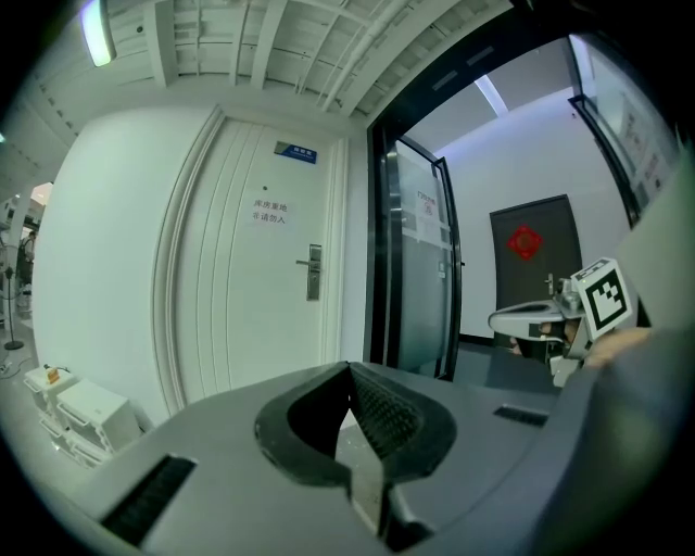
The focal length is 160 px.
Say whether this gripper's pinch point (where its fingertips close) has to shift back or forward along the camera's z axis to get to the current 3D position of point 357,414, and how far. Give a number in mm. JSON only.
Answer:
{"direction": "back", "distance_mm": 24}

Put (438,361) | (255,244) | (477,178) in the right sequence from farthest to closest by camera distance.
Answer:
(477,178), (438,361), (255,244)

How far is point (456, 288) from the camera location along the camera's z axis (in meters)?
1.374

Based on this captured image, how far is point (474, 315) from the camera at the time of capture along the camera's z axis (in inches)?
125.03

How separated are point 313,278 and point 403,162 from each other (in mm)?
1270

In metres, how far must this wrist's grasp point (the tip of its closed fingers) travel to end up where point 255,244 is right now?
0.913

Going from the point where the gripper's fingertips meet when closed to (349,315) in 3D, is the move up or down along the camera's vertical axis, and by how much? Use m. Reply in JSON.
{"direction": "down", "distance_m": 0.185}

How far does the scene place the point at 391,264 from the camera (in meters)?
1.009

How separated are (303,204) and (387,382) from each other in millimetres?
1092

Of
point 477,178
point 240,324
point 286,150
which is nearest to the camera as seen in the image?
point 240,324

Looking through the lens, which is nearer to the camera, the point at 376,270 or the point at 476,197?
the point at 376,270

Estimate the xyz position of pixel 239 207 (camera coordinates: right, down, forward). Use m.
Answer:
(-0.621, -0.399, 0.781)

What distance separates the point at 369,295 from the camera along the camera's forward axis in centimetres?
108.0

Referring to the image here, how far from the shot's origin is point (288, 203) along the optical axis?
928mm

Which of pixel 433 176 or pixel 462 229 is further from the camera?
pixel 462 229

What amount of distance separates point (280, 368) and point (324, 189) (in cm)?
118.3

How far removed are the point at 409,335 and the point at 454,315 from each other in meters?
0.628

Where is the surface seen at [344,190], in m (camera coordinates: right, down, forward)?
(-0.034, -0.627, 1.083)

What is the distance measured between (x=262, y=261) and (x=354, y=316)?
656 millimetres

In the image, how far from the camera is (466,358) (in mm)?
2915

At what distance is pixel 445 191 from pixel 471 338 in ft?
10.991

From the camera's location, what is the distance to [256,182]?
0.834 meters

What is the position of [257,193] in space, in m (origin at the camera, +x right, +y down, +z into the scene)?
(-0.545, -0.504, 0.837)

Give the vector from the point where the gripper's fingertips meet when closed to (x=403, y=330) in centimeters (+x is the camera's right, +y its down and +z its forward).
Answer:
(35.2, 29.7, 92.8)

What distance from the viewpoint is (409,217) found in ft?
3.796

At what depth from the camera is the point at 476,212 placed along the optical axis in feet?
10.588

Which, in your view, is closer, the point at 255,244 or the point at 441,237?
the point at 255,244
